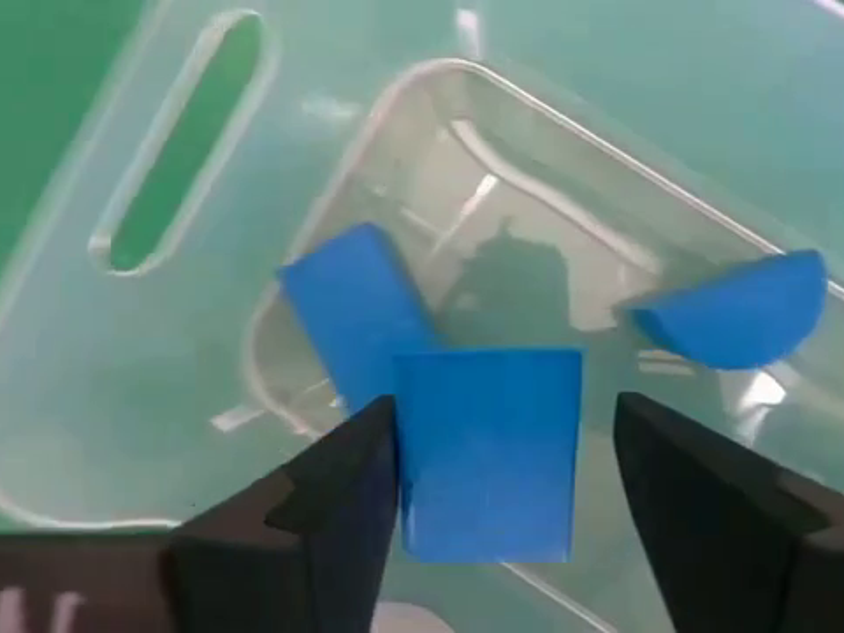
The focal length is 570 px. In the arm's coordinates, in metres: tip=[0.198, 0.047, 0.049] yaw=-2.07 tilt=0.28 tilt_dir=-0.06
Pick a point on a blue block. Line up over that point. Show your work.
Blue block: pixel (487, 452)
Spot straight below the gripper: (505, 416)
Error right in the picture ~ -0.003 m
Error up in the picture ~ -0.005 m
Picture right, in the arm's axes = (cos(yaw), sin(yaw)) = (cos(-2.07), sin(-2.07)) = (-0.479, -0.878)
Picture up, in the arm's axes = (-sin(yaw), cos(yaw)) = (0.878, -0.479)
Move = error right * picture right + error up * picture up = -0.003 * (-0.479, -0.878) + (-0.005) * (0.878, -0.479) = (-0.003, 0.005) m
Target = tip + move = (0.198, 0.047) + (-0.003, 0.005) = (0.195, 0.052) m
Length of the move = sqrt((-0.003)**2 + 0.005**2) = 0.006 m
Lined up before moving (within 0.02 m)? 0.006 < 0.02, so yes
